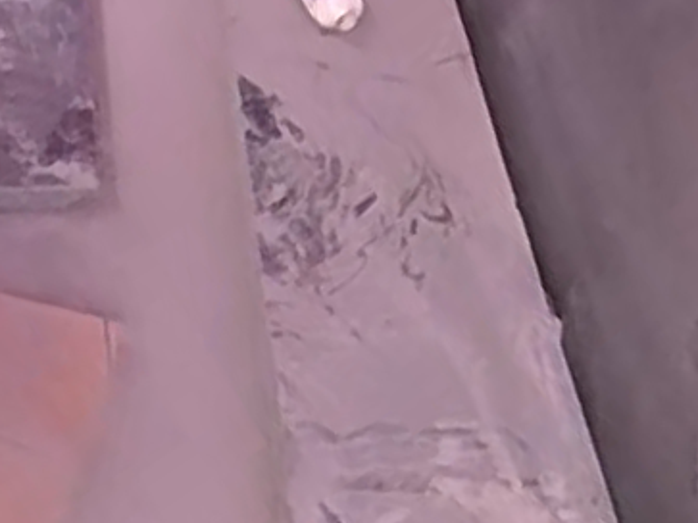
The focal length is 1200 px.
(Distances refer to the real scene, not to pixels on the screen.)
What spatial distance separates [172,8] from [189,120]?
13.1 centimetres

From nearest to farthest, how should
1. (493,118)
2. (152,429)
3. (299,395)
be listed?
(299,395)
(152,429)
(493,118)

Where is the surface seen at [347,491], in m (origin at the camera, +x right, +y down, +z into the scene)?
(-0.001, 0.107, 0.562)

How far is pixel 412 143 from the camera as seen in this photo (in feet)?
2.335

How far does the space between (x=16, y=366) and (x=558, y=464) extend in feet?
0.992

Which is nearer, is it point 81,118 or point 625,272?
point 625,272

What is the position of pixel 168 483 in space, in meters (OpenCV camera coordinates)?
(-0.097, 0.119, 0.634)

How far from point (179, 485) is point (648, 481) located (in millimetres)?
237

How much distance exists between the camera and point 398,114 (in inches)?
28.70

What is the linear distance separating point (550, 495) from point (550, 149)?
210 millimetres

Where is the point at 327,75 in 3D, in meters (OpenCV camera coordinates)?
(-0.013, -0.113, 0.733)

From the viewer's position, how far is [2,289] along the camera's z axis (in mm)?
706

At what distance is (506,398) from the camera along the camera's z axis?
60.1 centimetres

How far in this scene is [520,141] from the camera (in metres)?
0.723

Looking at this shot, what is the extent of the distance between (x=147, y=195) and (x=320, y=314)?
204 mm

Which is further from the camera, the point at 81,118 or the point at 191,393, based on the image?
the point at 81,118

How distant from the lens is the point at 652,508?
1.937 ft

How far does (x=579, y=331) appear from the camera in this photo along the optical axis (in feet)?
2.166

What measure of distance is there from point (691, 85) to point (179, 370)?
0.319 m

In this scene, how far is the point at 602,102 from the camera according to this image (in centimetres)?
62.6

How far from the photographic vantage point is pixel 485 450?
58.3 cm

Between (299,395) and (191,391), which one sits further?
(191,391)

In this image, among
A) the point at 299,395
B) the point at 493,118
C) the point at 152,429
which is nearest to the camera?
the point at 299,395
